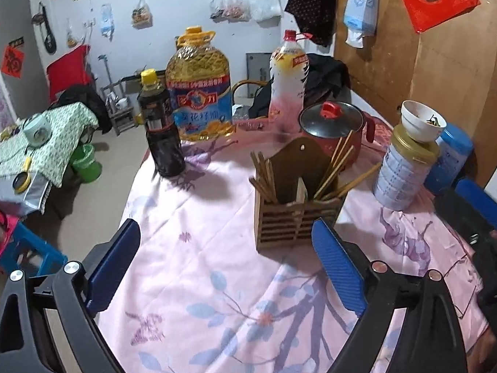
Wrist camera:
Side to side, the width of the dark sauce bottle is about seven centimetres.
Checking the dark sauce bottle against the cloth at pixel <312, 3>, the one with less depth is the dark sauce bottle.
